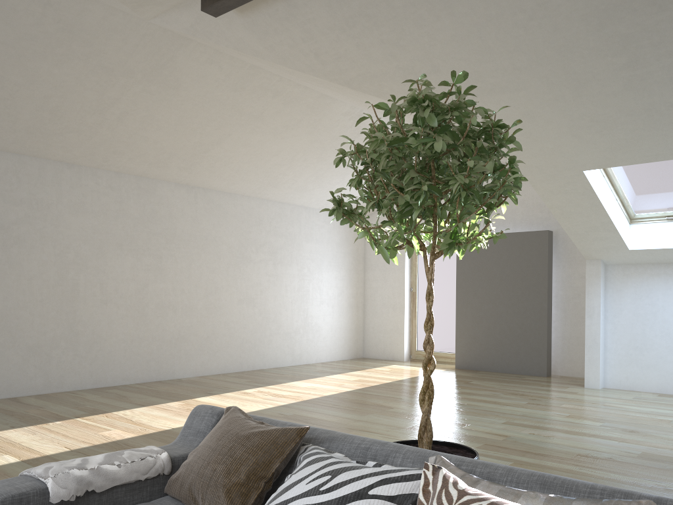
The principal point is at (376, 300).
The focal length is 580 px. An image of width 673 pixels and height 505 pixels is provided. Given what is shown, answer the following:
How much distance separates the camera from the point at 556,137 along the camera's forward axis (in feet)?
18.1

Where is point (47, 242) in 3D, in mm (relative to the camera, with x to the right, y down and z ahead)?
(-3893, -685, 6897)

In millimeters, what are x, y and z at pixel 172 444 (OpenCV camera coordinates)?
(-856, 600, 2444)

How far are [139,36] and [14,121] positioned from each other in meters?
1.78

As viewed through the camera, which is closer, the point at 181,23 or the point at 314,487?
the point at 314,487

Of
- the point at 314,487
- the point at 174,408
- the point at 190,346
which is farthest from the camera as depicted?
the point at 190,346

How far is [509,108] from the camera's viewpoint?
17.3 ft

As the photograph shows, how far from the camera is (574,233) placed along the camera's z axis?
23.7 ft

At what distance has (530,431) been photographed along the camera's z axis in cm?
518

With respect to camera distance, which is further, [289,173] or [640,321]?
[289,173]

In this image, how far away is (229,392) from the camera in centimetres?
711

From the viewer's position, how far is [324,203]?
1033cm

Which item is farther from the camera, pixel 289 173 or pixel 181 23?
pixel 289 173

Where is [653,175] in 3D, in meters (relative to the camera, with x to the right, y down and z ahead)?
(3.02, -1.37, 6.36)

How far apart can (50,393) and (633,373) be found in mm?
7259

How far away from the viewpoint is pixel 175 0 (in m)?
4.92

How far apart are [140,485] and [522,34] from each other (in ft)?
13.3

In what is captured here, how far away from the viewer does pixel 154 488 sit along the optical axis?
2196 mm

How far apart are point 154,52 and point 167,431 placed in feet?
12.0

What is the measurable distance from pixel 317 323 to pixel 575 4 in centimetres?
731

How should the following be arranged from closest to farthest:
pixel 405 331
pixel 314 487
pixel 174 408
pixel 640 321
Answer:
pixel 314 487 → pixel 174 408 → pixel 640 321 → pixel 405 331

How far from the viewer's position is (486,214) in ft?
7.38

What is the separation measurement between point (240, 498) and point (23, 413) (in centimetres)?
488
